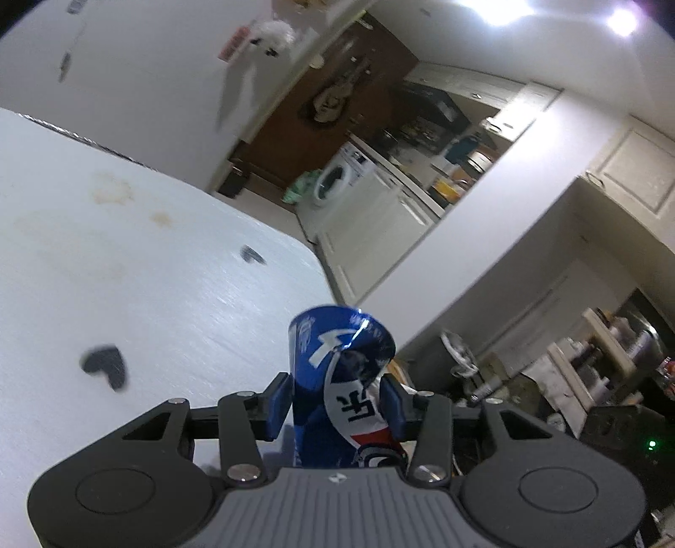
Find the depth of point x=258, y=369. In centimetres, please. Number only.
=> 21
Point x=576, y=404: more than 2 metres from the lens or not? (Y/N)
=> N
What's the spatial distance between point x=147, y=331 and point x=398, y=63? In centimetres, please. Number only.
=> 322
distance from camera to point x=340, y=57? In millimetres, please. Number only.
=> 2134
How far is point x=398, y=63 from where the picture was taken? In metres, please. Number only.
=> 2.27
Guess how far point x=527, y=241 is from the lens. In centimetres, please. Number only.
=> 115
